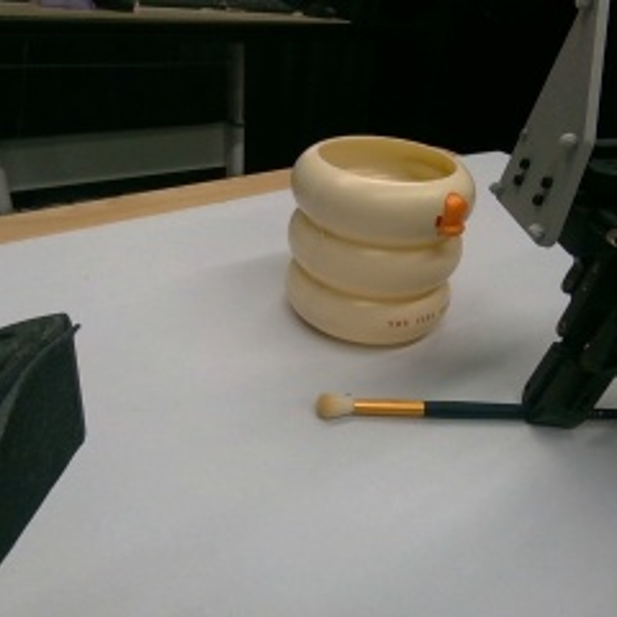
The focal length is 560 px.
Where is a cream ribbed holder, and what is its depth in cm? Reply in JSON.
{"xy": [384, 188], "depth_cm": 27.7}
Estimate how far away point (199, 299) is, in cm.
36.2
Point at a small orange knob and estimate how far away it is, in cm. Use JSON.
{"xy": [456, 209], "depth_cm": 28.1}
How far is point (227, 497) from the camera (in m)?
0.232
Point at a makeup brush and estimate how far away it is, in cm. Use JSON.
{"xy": [338, 404], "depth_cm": 27.4}
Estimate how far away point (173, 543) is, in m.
0.212
